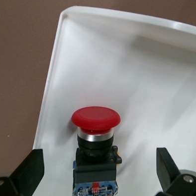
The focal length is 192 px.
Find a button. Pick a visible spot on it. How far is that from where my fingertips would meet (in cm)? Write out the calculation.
Where the fingertips would meet: at (99, 151), depth ≈ 16.4 cm
Button: at (95, 120), depth ≈ 14.4 cm
Ahead = object depth - fingertip depth = 14.4 - 16.4 = -2.0 cm
Right of the fingertips ≈ -0.2 cm
Down from the fingertips ≈ -3.1 cm
Distance = √(ahead² + right² + down²) = √((-2.0)² + (-0.2)² + (-3.1)²) = 3.7 cm
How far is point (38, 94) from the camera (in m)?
0.309
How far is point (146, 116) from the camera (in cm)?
17.9
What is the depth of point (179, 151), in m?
0.192
